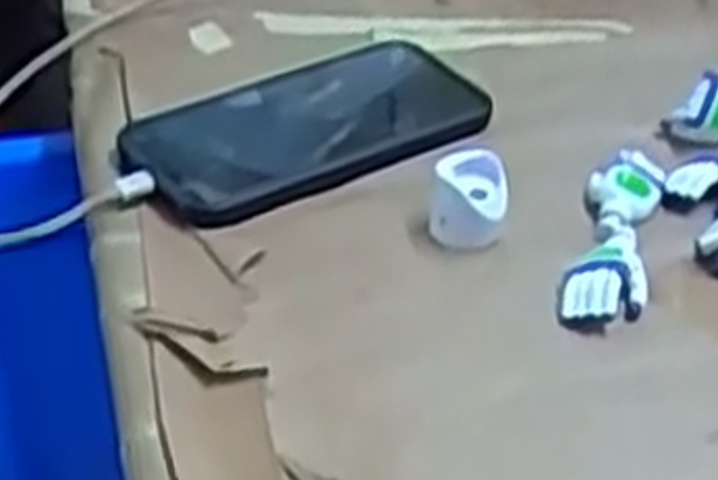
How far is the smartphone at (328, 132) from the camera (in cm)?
65.4
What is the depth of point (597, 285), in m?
0.586
